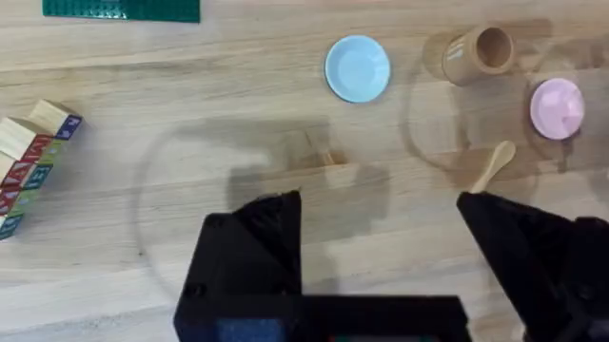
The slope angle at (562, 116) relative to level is 7 degrees.
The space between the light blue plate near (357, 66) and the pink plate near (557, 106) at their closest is 19.4 cm.
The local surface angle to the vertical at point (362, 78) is 88 degrees.
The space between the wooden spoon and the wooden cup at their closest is 8.9 cm.
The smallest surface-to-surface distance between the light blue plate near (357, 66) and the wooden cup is 7.0 cm.
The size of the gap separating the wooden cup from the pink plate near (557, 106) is 8.1 cm.
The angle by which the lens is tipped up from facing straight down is 9 degrees.
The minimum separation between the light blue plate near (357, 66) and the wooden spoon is 16.8 cm.
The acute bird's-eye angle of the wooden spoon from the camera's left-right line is 44 degrees.
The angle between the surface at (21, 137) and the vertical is 88 degrees.
